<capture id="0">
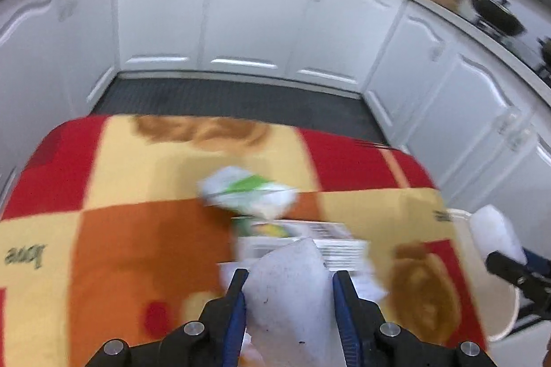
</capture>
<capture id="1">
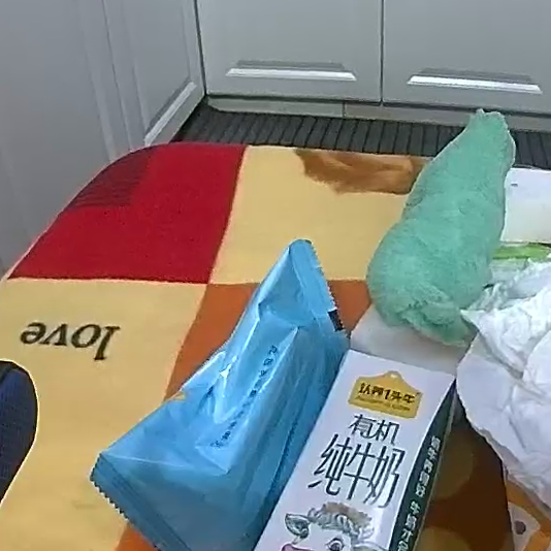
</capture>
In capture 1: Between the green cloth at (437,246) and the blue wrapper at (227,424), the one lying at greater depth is the green cloth.
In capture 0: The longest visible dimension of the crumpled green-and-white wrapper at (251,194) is 8.6 centimeters.
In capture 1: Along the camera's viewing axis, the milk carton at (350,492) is 19.8 centimeters out.
